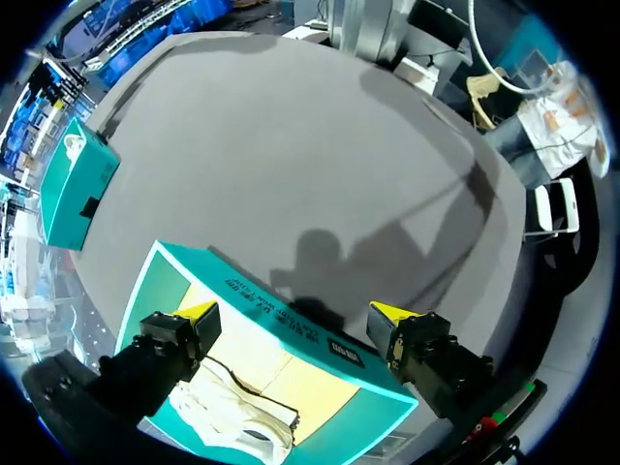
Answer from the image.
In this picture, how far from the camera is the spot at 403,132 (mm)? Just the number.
361
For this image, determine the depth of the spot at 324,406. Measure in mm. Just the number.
277
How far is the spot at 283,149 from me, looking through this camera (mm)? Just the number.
355
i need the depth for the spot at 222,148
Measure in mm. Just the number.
357
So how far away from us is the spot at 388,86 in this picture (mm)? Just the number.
384
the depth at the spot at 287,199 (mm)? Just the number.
340
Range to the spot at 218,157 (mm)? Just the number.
354
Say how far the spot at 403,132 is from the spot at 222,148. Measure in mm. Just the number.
375
